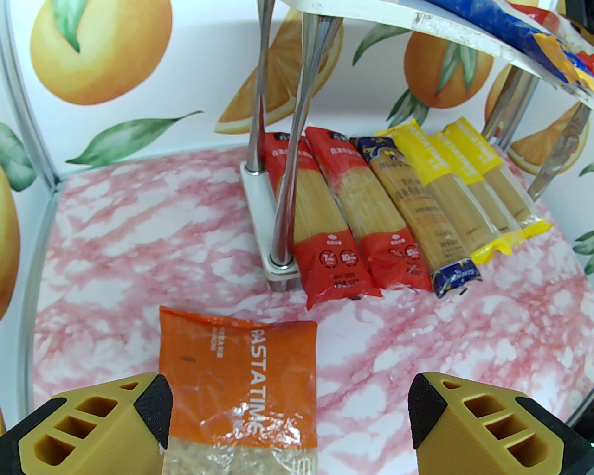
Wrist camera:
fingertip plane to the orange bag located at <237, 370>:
14 centimetres.
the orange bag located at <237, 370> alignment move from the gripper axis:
Left 4 centimetres; down 17 centimetres.
